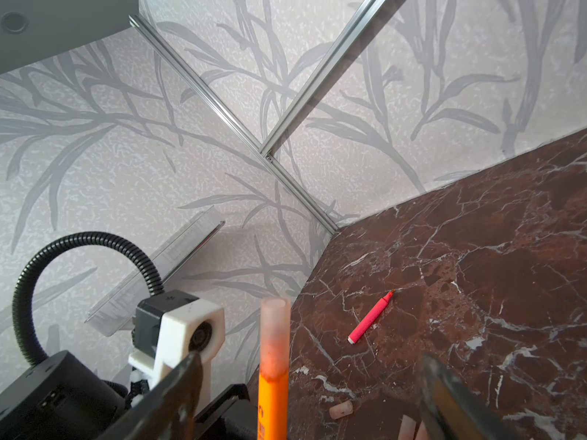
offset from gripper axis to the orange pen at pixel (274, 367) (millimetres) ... left by 14 and down by 28
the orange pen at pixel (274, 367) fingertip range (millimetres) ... 36
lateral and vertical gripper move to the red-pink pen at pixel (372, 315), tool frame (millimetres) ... right by 129 and down by 269
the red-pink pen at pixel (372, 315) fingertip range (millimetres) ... 408
